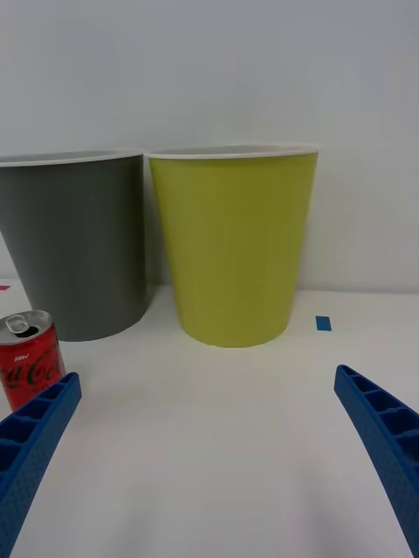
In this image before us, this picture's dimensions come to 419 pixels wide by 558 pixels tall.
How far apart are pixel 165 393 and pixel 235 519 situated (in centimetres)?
14.4

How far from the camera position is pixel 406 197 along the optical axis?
0.481 metres

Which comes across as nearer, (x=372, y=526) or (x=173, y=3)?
(x=372, y=526)

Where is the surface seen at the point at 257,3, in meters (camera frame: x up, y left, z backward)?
(0.338, -0.061, -0.415)

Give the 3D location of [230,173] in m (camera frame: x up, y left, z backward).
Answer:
(0.101, -0.021, -0.326)

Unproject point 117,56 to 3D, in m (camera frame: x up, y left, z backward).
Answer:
(0.309, 0.125, -0.468)

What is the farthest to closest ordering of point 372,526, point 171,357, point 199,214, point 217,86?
1. point 217,86
2. point 171,357
3. point 199,214
4. point 372,526

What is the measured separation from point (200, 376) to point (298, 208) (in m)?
0.215

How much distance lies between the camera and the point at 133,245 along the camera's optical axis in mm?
446

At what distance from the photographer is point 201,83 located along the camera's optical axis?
463mm

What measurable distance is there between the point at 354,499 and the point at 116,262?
0.342 m

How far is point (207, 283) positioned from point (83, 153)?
30.5 cm

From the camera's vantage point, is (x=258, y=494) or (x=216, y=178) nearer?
(x=258, y=494)

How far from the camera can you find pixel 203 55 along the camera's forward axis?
448 mm

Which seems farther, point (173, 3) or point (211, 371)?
point (173, 3)

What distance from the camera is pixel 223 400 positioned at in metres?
0.348

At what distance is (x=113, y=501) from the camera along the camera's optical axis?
0.256 meters

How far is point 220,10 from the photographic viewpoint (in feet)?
1.391

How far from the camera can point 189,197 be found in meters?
0.351

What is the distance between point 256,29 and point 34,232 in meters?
0.369

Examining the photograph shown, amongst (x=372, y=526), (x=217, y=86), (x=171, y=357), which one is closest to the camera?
(x=372, y=526)

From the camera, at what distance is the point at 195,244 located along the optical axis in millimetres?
378

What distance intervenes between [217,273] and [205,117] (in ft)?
0.793
